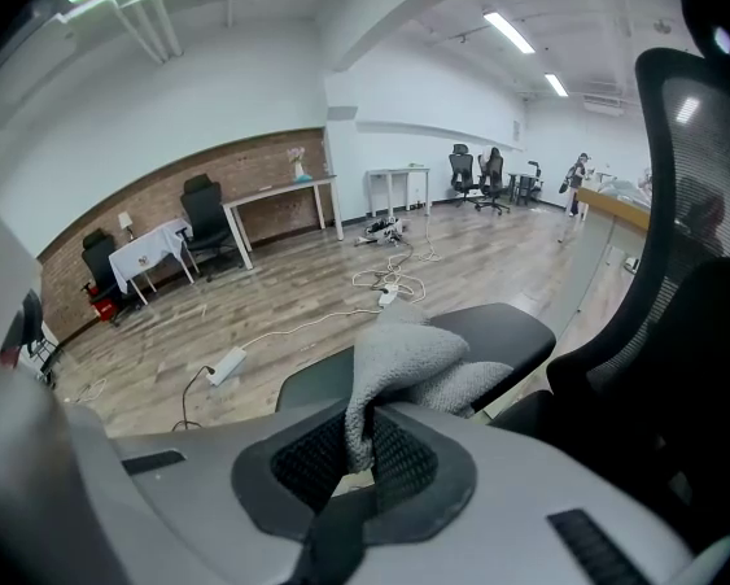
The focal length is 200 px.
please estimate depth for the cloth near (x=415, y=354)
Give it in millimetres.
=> 108 mm
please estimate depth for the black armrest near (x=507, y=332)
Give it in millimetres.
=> 146 mm
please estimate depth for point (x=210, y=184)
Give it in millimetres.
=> 1798 mm
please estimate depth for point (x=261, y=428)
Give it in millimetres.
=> 61 mm
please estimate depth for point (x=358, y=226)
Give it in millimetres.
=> 2744 mm
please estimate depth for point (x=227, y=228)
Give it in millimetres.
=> 1872 mm
